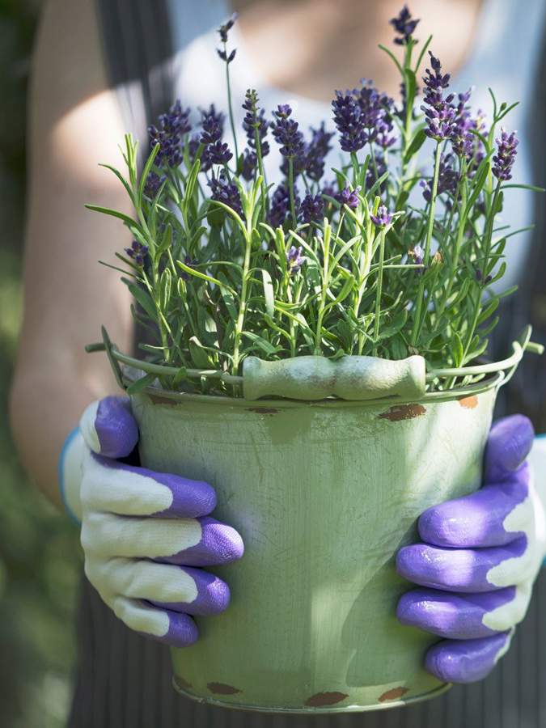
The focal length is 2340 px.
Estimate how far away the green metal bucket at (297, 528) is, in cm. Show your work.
Endpoints: (131, 400), (494, 400)
True size ~ 16.3 cm
Size in pixels = 494 - 131 = 363 px
Distance = focal length * true size / size in pixels = 2340 * 16.3 / 363 = 105.1 cm
